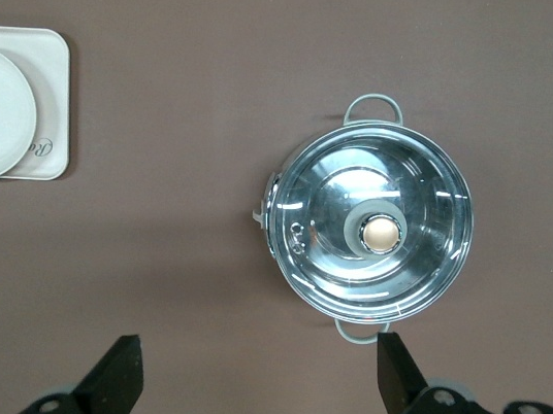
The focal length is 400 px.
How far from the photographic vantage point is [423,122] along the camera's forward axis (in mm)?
586

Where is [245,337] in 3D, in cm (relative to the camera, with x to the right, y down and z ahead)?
(-4.9, 20.5, 63.4)

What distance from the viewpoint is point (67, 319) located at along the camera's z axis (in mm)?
639

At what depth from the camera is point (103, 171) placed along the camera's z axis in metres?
0.610

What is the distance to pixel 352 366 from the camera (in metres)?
0.634

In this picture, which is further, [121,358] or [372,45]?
[372,45]

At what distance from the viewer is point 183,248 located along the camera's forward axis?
0.620 metres

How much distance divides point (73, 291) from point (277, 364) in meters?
0.339

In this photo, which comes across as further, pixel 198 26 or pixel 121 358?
pixel 198 26

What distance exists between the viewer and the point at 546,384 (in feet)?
2.058

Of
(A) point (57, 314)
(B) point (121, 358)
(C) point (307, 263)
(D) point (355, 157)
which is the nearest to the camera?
(B) point (121, 358)

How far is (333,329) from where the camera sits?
62.8cm

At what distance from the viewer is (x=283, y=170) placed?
51.3 centimetres

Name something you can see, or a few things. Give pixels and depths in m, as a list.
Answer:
- tray (51,91): 0.594 m

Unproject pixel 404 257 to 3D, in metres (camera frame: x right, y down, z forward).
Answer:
(0.177, 0.070, 0.547)

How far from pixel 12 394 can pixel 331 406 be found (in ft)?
1.679

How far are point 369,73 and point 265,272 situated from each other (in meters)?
0.338

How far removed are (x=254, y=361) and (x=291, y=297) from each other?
0.398ft
